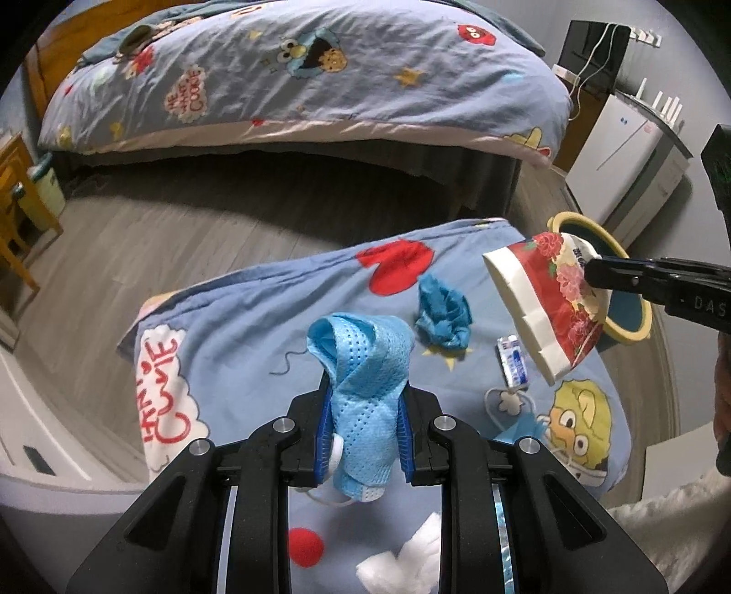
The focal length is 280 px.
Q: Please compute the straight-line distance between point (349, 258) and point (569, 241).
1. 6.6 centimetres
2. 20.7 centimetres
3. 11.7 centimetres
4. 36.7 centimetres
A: 2
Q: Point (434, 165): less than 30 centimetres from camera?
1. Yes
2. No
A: 2
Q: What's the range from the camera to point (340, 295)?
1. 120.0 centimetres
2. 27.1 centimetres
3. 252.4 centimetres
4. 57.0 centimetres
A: 2
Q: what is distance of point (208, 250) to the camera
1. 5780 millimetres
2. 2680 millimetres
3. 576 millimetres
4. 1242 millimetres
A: 3
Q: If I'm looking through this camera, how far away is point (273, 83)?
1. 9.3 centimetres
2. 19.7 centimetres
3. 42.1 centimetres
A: 3
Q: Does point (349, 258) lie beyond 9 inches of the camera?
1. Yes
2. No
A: 1
